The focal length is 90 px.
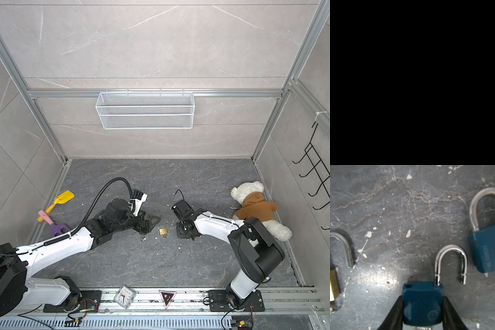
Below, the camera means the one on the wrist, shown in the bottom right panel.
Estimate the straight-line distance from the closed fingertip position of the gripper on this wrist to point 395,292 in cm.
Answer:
2.8

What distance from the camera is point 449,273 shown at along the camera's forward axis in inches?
3.49

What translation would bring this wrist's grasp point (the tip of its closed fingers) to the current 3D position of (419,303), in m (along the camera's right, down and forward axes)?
(-0.004, -0.006, -0.014)

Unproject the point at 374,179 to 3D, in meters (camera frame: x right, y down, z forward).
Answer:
(-0.033, -0.055, 0.085)

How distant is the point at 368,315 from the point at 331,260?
0.214 feet

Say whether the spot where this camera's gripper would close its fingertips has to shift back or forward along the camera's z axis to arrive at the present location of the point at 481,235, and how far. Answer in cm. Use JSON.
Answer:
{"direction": "back", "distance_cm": 2.6}

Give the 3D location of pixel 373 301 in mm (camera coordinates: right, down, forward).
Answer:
(-40, 54, 103)

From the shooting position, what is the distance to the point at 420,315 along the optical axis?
0.259 feet

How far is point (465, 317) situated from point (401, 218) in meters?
0.12

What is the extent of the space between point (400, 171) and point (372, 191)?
2.9cm

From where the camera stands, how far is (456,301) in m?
0.09

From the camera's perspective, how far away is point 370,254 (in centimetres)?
9.5

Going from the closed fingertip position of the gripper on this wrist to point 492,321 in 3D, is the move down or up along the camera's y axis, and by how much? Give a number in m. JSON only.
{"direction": "down", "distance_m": 0.025}

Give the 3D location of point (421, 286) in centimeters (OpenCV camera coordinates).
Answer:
(0.9, 3.4, 8.6)

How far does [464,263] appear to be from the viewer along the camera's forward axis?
0.274ft

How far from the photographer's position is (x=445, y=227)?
83mm

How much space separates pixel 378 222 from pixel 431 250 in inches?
2.15

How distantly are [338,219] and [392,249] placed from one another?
0.06 metres

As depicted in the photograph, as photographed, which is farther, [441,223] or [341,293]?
[341,293]

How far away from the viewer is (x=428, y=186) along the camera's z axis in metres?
0.08

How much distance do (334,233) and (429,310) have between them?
0.11 meters

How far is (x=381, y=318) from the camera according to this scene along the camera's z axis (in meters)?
0.10

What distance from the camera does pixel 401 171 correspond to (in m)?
0.08
